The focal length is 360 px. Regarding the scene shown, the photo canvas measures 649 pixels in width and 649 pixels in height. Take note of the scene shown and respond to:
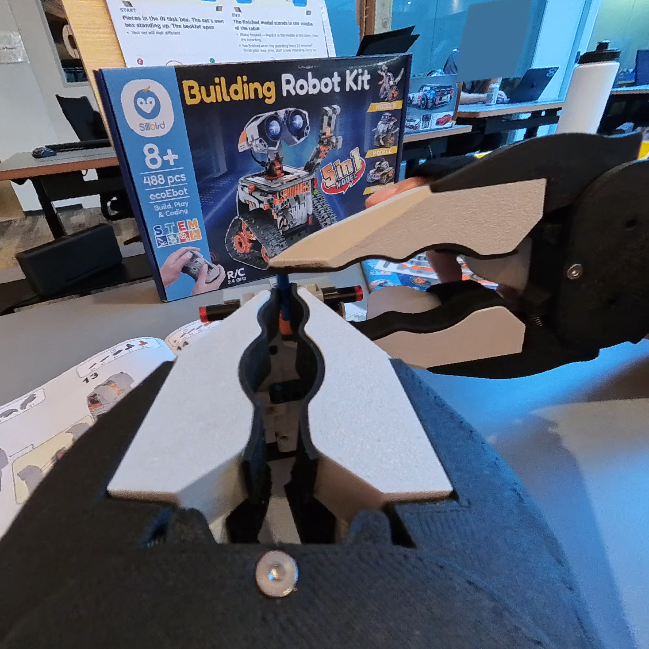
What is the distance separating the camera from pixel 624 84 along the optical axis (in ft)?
14.973

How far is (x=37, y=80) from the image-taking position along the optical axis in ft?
10.346

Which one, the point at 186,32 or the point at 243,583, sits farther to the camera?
the point at 186,32

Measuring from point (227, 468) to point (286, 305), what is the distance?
8.3cm

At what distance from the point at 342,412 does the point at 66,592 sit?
5.6 centimetres

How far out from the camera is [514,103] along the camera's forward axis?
2714 mm

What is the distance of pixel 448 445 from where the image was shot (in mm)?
76

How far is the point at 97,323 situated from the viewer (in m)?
0.365

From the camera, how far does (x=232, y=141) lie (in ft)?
1.148

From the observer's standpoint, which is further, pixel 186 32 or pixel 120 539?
pixel 186 32

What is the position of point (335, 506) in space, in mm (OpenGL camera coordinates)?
(2, -37, -72)

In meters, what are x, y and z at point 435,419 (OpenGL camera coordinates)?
(0.024, -0.021, -0.081)

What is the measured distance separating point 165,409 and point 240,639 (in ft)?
0.156

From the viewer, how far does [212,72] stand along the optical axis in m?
0.314

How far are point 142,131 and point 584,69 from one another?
2.897 ft

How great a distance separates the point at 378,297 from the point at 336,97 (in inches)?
11.67

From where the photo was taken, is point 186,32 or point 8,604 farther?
point 186,32

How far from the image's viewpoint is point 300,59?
0.346 metres

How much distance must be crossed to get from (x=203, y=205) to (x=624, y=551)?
0.401 m

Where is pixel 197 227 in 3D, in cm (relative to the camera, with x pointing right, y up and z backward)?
(-14.0, 10.6, -37.5)

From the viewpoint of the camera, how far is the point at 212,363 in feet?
0.302
